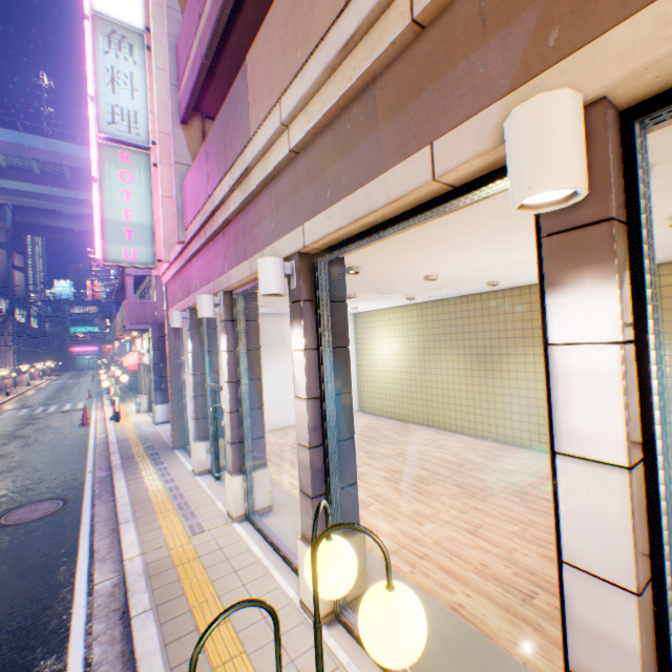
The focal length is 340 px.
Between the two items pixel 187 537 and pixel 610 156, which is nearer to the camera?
pixel 610 156

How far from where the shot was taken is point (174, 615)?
405 centimetres

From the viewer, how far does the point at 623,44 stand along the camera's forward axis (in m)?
1.45

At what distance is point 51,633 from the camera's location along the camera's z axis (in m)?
4.15

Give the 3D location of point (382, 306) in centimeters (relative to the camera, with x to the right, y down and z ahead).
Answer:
(176, -113, 1263)

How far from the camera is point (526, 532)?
532 cm

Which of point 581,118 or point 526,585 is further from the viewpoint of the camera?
point 526,585

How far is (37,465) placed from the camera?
34.9 feet

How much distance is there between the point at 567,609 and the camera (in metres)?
1.74

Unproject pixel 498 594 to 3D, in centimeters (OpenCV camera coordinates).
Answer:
(198, 316, 410)

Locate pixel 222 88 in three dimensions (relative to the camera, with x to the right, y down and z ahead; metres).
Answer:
(-2.41, -5.23, 7.11)

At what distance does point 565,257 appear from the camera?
169 cm

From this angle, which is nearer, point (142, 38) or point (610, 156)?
point (610, 156)

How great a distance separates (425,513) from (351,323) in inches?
389

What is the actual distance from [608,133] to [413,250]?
3153 mm

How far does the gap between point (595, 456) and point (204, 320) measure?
8.54 meters

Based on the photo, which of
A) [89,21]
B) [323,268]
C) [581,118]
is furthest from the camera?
[89,21]

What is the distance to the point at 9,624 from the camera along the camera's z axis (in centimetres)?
433

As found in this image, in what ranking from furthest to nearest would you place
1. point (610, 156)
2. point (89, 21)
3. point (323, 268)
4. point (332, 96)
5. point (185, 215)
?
point (89, 21), point (185, 215), point (323, 268), point (332, 96), point (610, 156)

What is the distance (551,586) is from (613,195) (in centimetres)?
481

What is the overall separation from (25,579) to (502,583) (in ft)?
23.0

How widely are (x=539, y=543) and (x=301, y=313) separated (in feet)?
16.3

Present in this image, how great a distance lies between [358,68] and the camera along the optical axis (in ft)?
8.80
